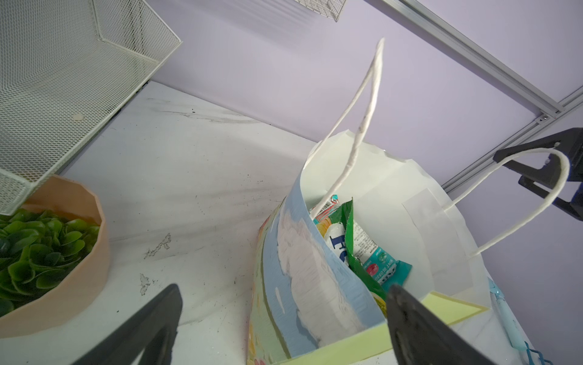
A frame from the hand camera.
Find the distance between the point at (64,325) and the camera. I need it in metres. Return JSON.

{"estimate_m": 0.241}

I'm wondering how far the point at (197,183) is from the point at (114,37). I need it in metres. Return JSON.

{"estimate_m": 0.277}

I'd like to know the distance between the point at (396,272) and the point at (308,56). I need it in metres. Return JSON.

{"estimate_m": 0.510}

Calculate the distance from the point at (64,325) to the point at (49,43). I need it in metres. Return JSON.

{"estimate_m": 0.341}

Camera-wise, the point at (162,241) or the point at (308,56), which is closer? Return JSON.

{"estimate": "point at (162,241)"}

